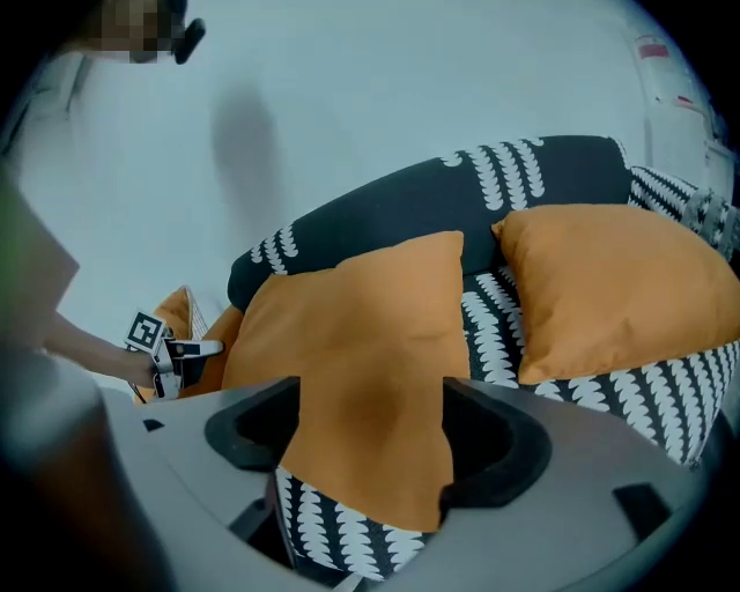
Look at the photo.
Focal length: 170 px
Estimate how far from the lens the spot at pixel <393, 176> is.
377 mm

Less than 200 mm from the camera: is that where the spot at pixel <246, 212> is? Return a boolean.
false

Can you measure the spot at pixel <246, 212> to the spot at pixel <493, 375>?
725 mm

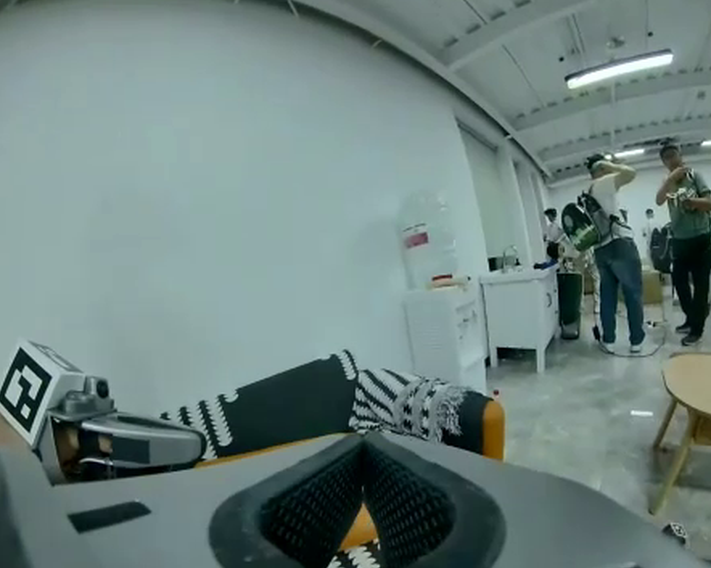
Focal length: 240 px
Estimate how far from the lens the sofa at <282, 396> is.
793 mm

Less than 2000 mm from the camera: is that where the spot at pixel <531, 174> is? Return a boolean.
false

Can you measure the spot at pixel <549, 172> to the sofa at <282, 396>?
5502 mm

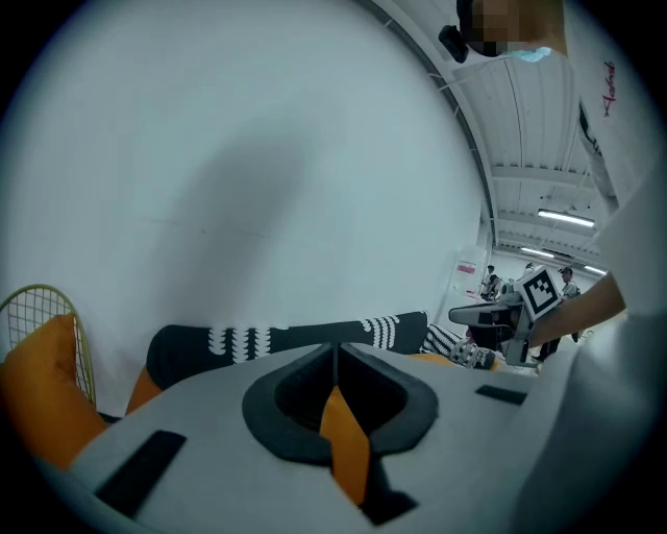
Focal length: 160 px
Estimate how far from the lens the spot at pixel <346, 166> is.
530 mm

Less than 1300 mm from the camera: is that where the spot at pixel <372, 333> is? Return a boolean.
true

Can you measure the spot at pixel <452, 246> to the spot at pixel <346, 166>?
1344 mm

